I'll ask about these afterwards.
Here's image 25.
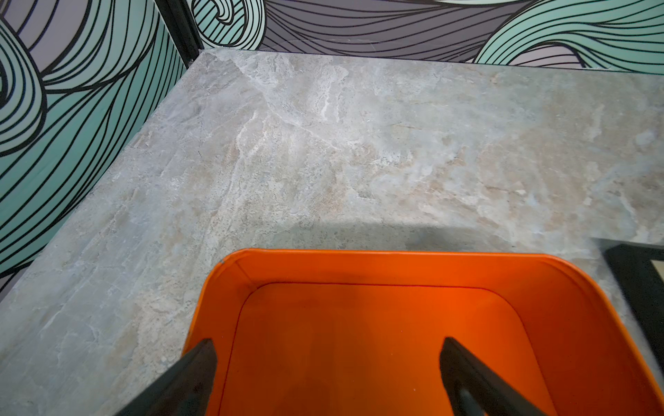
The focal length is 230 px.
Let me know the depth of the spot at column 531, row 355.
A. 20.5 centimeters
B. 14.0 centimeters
B.
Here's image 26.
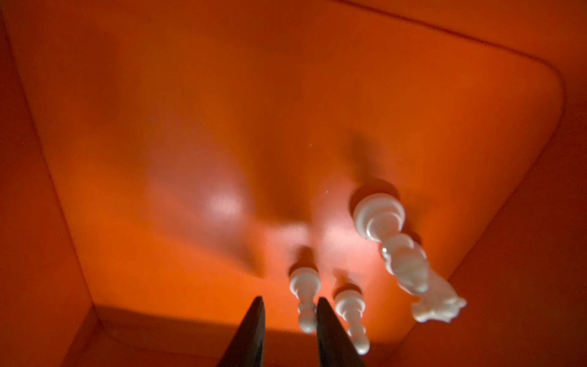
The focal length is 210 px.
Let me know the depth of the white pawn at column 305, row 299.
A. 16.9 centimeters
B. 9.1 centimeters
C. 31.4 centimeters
B.
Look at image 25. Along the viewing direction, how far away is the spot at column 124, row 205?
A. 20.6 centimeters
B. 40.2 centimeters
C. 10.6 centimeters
A.
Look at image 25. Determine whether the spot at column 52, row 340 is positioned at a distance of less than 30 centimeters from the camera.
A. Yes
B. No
A.
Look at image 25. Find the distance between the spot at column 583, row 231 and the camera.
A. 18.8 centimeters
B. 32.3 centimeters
A.
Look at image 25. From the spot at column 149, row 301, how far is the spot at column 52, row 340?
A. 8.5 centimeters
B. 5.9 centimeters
B.
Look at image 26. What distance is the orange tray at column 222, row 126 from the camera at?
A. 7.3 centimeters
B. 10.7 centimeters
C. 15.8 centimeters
A.
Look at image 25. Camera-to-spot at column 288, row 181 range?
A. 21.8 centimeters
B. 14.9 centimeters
A.
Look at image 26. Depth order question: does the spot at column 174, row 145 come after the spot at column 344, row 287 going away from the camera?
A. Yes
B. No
B.
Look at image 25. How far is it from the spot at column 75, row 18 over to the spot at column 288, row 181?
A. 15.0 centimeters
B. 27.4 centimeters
B.
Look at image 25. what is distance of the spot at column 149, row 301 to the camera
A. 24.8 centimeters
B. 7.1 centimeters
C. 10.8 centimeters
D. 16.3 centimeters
D.
